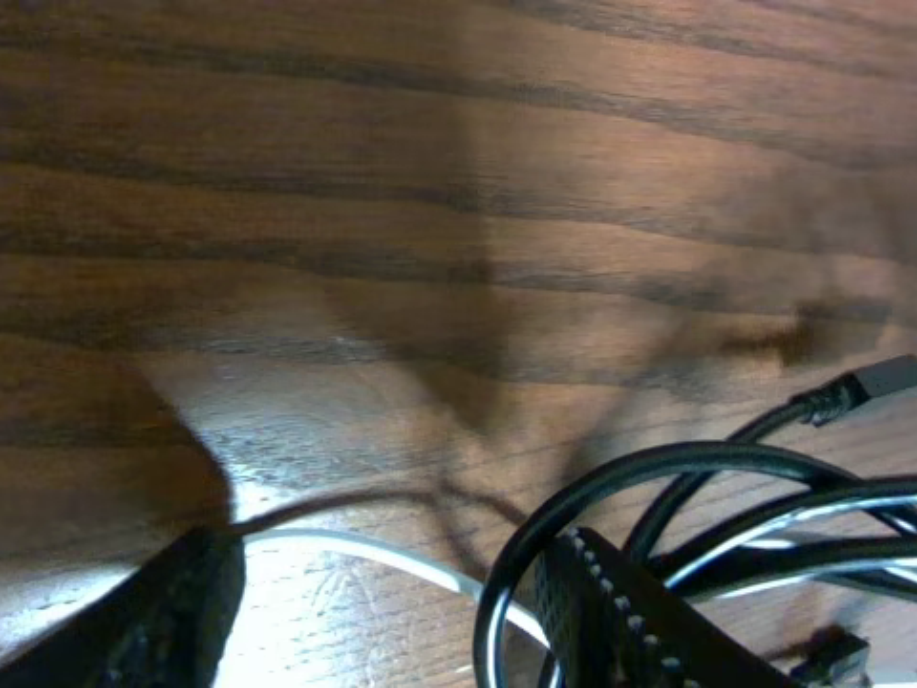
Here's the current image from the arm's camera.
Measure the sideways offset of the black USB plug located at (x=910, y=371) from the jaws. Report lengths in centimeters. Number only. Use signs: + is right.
11.0

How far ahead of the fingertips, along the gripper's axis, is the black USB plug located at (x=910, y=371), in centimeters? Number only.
4.3

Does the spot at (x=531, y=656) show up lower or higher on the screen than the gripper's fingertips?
lower

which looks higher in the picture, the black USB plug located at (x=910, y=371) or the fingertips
the black USB plug located at (x=910, y=371)

